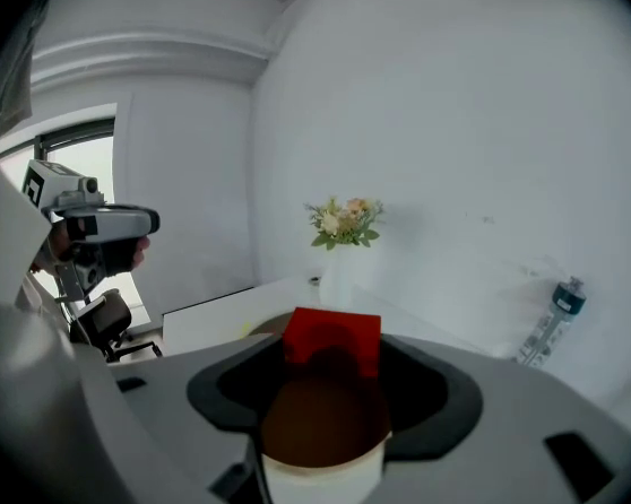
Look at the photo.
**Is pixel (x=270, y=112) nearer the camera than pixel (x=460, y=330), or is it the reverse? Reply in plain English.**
From the camera's viewpoint, the closer of pixel (x=270, y=112) and pixel (x=460, y=330) is pixel (x=460, y=330).

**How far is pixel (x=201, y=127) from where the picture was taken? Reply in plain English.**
Seen from the camera, pixel (x=201, y=127) lies at a depth of 39.3 inches.

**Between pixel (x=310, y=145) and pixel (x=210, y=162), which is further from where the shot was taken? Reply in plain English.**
Between pixel (x=210, y=162) and pixel (x=310, y=145), the object deeper in the scene is pixel (x=210, y=162).

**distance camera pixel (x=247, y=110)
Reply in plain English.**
Pixel (x=247, y=110) sits 44.4 inches from the camera.

